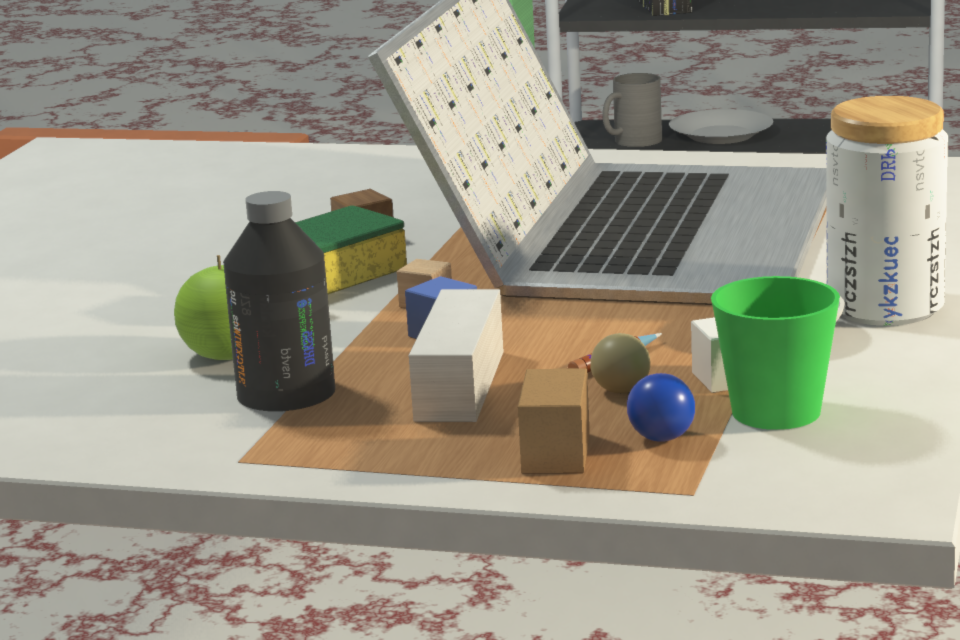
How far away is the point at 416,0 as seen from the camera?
582.7 centimetres

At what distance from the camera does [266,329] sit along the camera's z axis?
4.669ft

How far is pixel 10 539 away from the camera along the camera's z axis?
2.796 m

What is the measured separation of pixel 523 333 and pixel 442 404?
0.166m

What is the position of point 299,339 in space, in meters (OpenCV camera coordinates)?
(-0.119, 0.013, 1.429)

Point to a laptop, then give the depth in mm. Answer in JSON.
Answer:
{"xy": [571, 199], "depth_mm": 1814}

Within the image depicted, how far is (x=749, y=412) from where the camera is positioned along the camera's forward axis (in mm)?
1371

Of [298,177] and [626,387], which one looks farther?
[298,177]

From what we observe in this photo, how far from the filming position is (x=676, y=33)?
17.350 ft

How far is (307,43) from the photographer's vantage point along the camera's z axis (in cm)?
541.1

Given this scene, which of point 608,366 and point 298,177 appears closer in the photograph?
point 608,366

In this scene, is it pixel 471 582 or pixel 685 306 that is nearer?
pixel 685 306

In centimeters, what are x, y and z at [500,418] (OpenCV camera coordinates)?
(1.3, 6.4, 141.1)

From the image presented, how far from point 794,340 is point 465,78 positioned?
0.480m

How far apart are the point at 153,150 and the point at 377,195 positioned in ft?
1.289

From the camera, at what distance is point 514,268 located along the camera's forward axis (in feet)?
5.429

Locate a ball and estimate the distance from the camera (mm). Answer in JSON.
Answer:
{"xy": [619, 362], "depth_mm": 1417}

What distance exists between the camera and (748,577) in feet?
8.474

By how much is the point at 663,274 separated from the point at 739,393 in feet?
0.866
